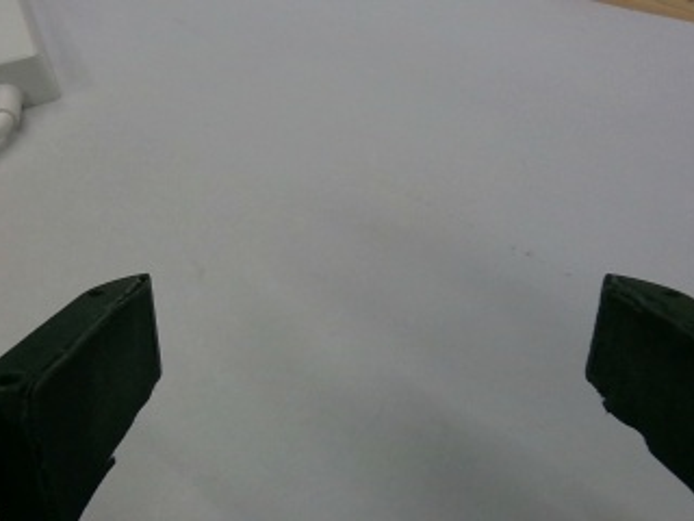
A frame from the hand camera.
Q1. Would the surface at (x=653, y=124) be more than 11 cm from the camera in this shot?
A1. Yes.

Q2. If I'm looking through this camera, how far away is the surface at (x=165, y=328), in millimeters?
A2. 149 mm.

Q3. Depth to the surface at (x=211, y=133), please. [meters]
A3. 0.214 m.

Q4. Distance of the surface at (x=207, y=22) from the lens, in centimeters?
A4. 28.6 cm.

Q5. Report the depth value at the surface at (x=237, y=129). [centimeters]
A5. 21.6 cm.

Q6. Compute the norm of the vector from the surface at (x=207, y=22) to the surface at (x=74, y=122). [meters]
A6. 0.114 m.

